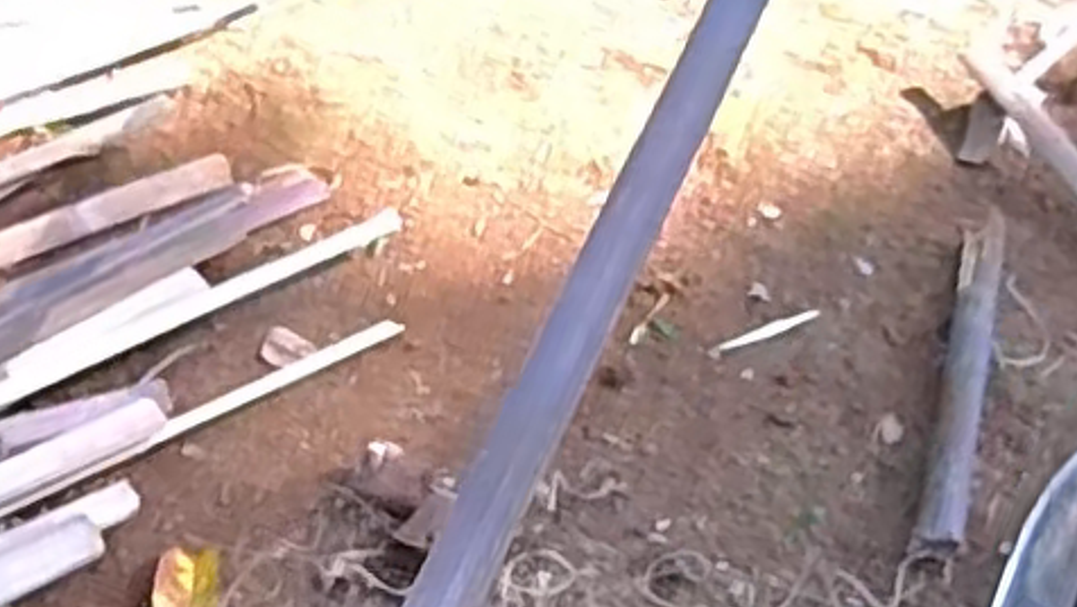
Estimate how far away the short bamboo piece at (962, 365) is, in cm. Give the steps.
Endpoints: (994, 210), (935, 561)
Physical size ~ 26.3 cm
Size in pixels = sqrt((994 - 935)**2 + (561 - 210)**2) = 356 px
Focal length ~ 1300 px
Distance from the camera = focal length * physical size / size in pixels = 1300 * 26.3 / 356 = 96.0 cm
